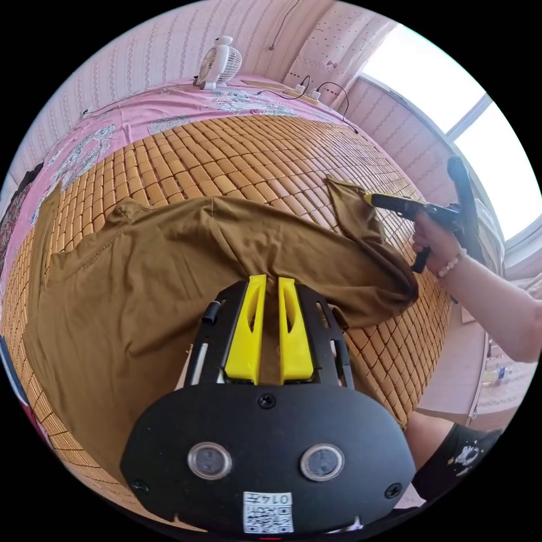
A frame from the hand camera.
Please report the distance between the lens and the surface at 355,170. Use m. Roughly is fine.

Maybe 0.43 meters.

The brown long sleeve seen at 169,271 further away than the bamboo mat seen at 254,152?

No

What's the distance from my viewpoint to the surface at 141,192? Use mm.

The camera is 215 millimeters from the surface at 141,192.

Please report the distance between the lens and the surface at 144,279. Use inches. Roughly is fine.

7 inches or so.

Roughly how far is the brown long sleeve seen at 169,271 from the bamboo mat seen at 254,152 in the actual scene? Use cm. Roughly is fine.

It comes to 33 centimeters.

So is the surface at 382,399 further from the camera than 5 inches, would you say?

Yes

